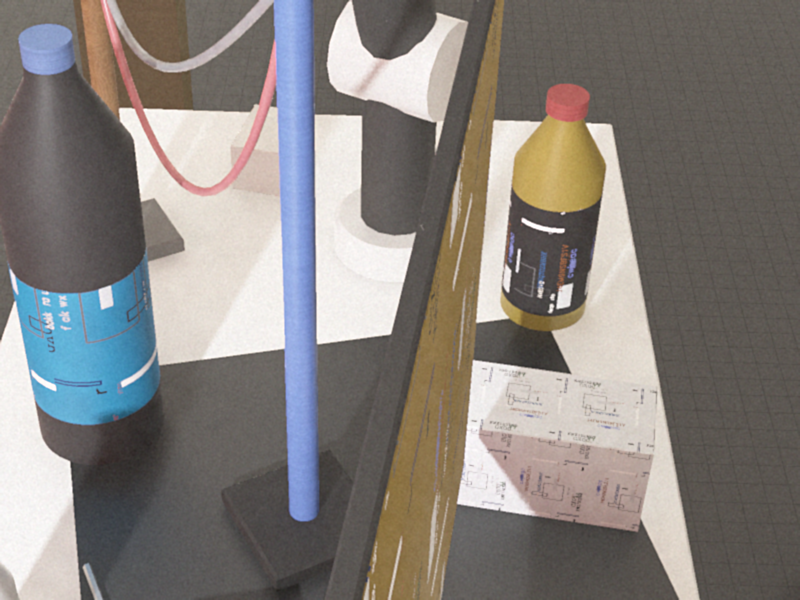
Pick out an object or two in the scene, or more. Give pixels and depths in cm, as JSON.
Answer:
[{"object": "box", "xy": [558, 445], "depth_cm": 90.7}]

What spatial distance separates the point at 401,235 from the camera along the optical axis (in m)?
1.131

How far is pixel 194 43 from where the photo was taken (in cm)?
261.2

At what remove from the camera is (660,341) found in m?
2.013

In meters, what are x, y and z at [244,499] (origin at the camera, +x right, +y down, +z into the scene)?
(-0.104, 0.133, 0.938)

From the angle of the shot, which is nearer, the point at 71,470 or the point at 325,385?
the point at 71,470

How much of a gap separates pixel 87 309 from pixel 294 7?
0.958 ft

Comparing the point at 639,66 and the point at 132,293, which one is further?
the point at 639,66

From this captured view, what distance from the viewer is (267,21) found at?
8.804 feet

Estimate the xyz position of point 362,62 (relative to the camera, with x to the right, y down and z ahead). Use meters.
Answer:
(-0.027, -0.174, 1.033)

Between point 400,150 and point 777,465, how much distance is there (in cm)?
95.9

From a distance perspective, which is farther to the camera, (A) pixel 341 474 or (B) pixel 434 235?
(A) pixel 341 474

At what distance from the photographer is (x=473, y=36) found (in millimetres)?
558

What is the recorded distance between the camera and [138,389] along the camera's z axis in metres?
0.954

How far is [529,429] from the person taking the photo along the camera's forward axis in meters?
0.911

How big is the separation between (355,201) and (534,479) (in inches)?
13.08

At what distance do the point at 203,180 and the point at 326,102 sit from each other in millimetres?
1254

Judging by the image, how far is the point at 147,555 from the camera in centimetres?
91.8
